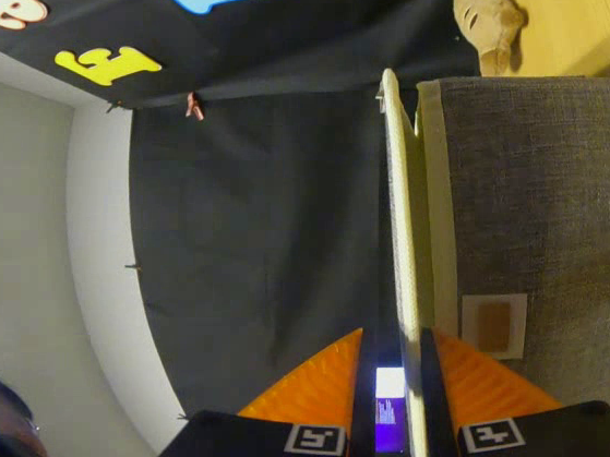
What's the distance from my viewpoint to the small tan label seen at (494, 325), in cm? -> 14.8 centimeters
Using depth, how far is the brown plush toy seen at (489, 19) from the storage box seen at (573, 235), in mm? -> 392 millimeters
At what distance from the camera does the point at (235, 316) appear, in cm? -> 127.4 centimeters
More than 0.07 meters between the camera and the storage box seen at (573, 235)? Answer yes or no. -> yes
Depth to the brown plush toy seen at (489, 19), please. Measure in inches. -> 13.4 inches
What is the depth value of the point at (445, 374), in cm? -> 9.9 centimeters
